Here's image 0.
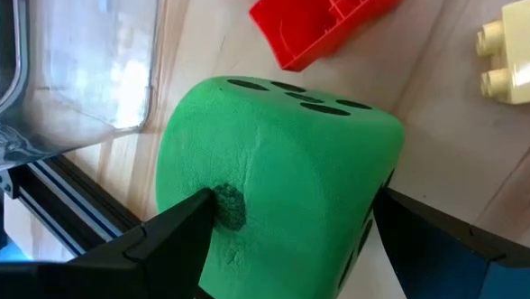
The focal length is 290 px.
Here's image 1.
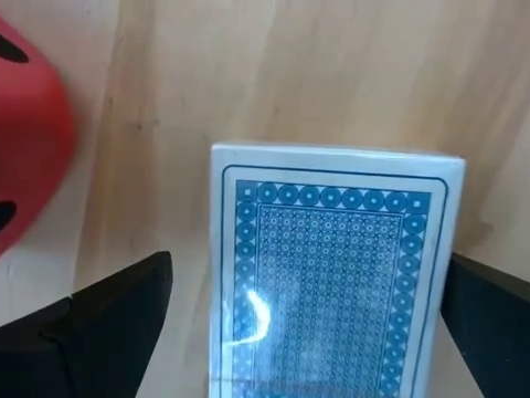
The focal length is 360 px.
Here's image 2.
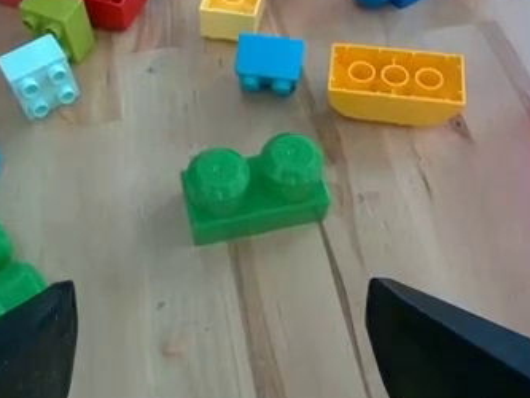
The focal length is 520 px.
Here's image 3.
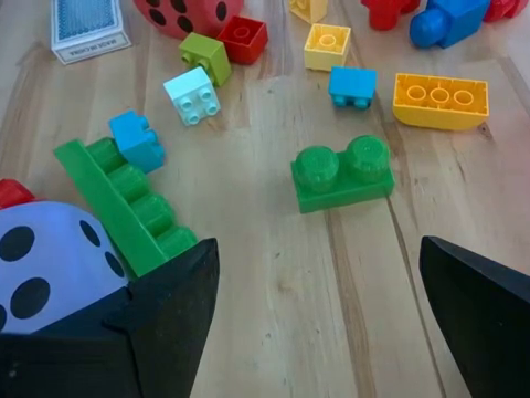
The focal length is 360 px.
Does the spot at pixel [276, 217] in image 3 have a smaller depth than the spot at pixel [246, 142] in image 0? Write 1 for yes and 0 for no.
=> 0
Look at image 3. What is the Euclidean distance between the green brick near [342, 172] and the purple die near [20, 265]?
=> around 17.1 centimetres
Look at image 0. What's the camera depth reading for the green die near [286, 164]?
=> around 8.2 centimetres
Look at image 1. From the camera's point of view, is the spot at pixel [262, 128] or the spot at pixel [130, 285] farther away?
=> the spot at pixel [262, 128]
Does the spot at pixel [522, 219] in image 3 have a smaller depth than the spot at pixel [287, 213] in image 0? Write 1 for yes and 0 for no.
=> 0
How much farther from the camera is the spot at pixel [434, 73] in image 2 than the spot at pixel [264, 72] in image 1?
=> 16.3 centimetres
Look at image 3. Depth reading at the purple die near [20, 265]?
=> around 16.5 centimetres
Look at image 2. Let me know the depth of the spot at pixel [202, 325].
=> around 22.2 centimetres
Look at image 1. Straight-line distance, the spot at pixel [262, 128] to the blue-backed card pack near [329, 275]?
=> around 4.9 centimetres
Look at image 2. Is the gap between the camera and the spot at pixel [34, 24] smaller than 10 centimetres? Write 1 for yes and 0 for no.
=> 0
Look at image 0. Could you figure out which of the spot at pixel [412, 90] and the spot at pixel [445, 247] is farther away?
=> the spot at pixel [412, 90]
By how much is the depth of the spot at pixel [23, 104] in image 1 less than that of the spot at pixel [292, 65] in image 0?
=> 3.1 centimetres
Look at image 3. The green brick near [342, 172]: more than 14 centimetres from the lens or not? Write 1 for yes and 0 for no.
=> 1
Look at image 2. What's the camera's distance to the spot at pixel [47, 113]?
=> around 27.4 centimetres
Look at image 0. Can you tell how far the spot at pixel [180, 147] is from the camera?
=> around 10.5 centimetres
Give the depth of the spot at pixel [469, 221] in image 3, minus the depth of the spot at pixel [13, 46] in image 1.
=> 11.7 centimetres
